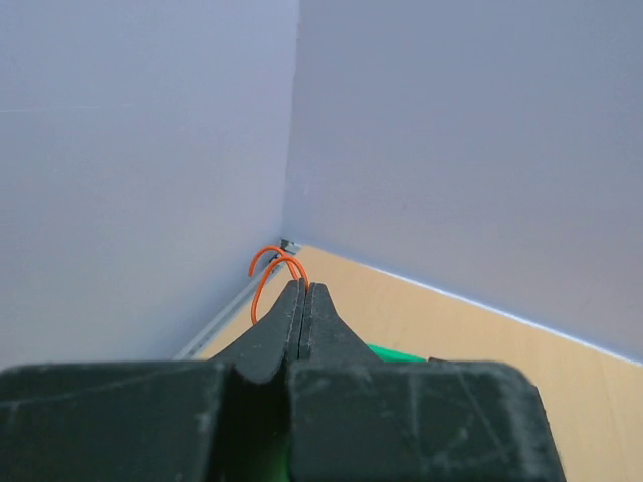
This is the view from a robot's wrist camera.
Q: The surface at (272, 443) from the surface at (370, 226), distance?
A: ~24.5 inches.
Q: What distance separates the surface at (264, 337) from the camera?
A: ~3.6 inches.
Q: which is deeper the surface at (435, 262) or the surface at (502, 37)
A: The surface at (435, 262).
